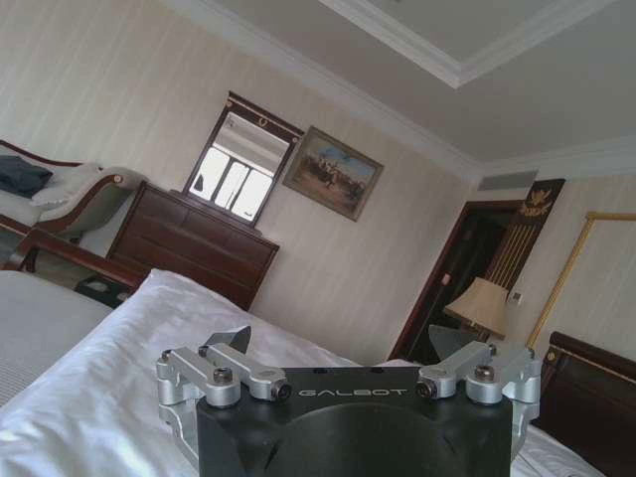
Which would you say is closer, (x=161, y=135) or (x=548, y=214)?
(x=548, y=214)

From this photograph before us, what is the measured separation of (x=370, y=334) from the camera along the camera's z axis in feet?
12.71

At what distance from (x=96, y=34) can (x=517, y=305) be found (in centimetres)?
384.7

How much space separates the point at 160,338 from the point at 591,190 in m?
2.77

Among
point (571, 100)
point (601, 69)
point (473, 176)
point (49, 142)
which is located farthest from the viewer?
point (473, 176)

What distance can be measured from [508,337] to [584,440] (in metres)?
0.83

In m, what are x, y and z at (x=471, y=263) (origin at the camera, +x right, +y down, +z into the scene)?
(1.465, 0.191, 3.783)

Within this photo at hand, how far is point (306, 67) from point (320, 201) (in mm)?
1197

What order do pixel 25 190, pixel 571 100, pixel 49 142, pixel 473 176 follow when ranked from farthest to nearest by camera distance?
pixel 473 176 → pixel 49 142 → pixel 25 190 → pixel 571 100

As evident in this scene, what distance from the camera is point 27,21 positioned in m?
3.04

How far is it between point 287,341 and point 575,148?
2620mm

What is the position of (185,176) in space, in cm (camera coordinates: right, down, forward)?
(-116.7, -58.7, 339.8)

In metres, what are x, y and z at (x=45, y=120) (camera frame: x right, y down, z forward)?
(-2.214, -0.995, 3.132)

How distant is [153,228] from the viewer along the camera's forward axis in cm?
293.7

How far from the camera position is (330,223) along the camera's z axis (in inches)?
145.73

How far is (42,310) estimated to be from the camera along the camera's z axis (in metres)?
1.22

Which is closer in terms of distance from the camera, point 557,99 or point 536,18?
point 536,18

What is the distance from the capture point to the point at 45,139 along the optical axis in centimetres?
314.5

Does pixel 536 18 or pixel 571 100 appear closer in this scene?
pixel 536 18

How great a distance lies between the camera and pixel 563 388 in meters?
2.09

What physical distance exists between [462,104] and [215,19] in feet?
7.14

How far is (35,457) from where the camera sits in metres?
0.49

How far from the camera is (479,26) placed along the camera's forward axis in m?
2.30
